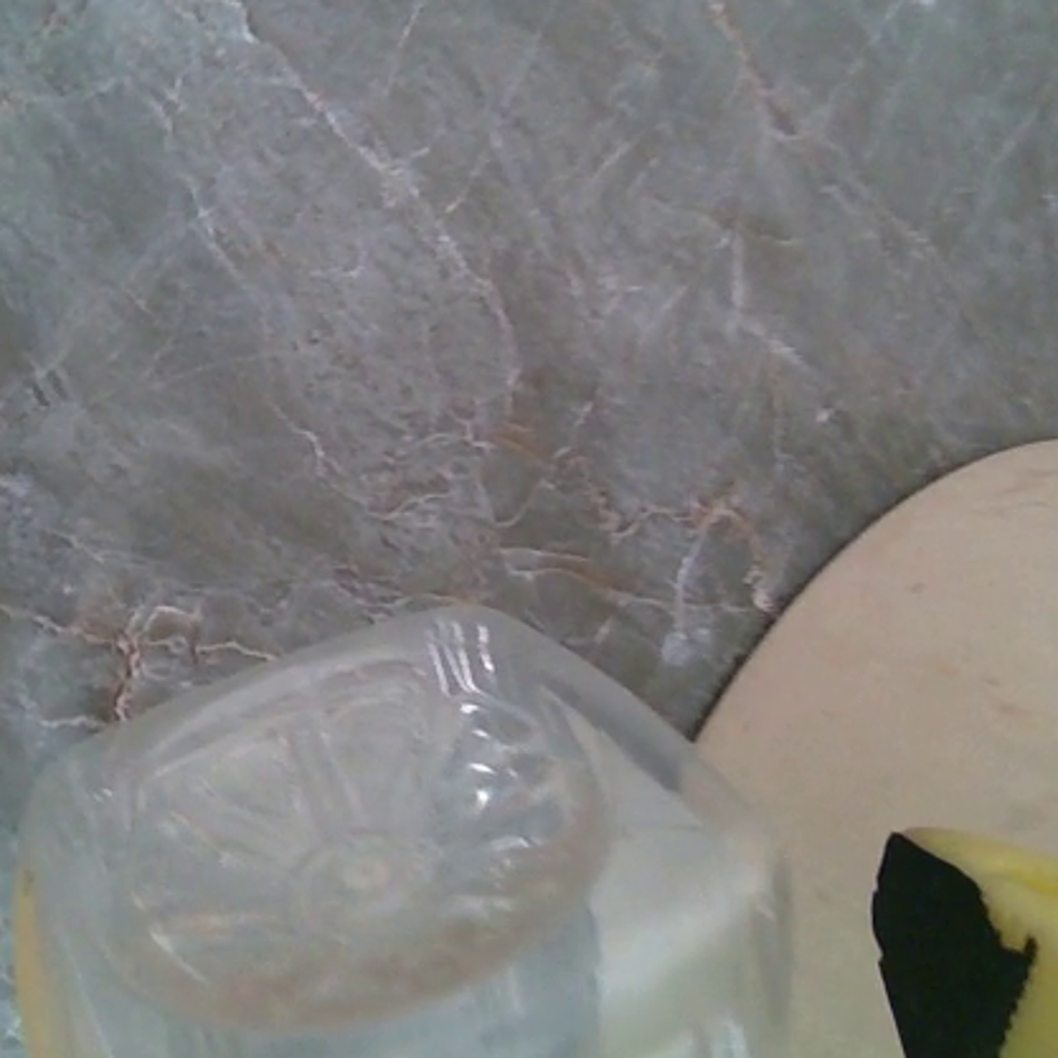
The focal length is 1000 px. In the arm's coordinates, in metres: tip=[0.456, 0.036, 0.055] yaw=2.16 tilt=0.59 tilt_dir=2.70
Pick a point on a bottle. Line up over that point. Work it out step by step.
Bottle: at (404, 874)
Going straight down, the gripper lands at: (279, 757)
Offset right in the image ≈ 0.012 m
Offset up in the image ≈ -0.016 m
Image right, in the arm's axes = (cos(yaw), sin(yaw)) = (cos(2.16), sin(2.16)) = (-0.556, 0.831)
Image up, in the arm's axes = (-sin(yaw), cos(yaw)) = (-0.831, -0.556)
Move = offset right · image right + offset up · image up = 0.012 · (-0.556, 0.831) + (-0.016) · (-0.831, -0.556) = (0.007, 0.019) m
Target = tip + move = (0.456, 0.036) + (0.007, 0.019) = (0.463, 0.055) m
Length of the move = √(0.007² + 0.019²) = 0.02025 m
Lined up already (within 0.02 m)? 0.02025 ≥ 0.02, so no
